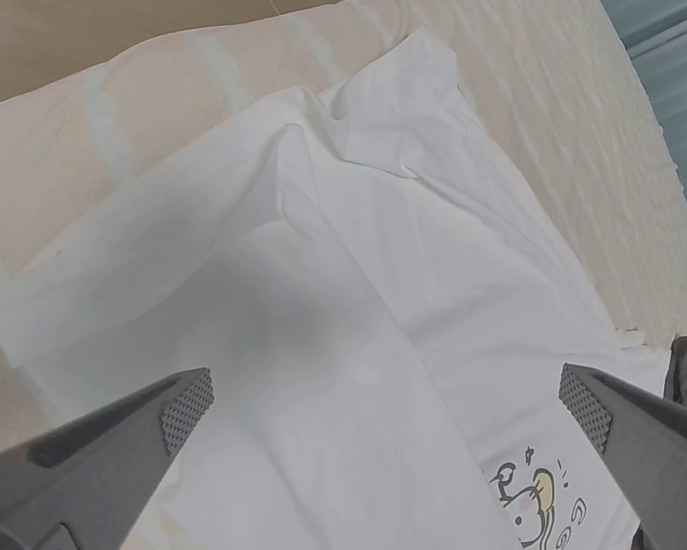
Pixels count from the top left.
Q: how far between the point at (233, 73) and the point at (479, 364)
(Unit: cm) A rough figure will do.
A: around 27cm
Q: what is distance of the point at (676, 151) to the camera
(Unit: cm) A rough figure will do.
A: around 100cm
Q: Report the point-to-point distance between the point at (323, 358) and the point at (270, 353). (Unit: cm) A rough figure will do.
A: around 3cm
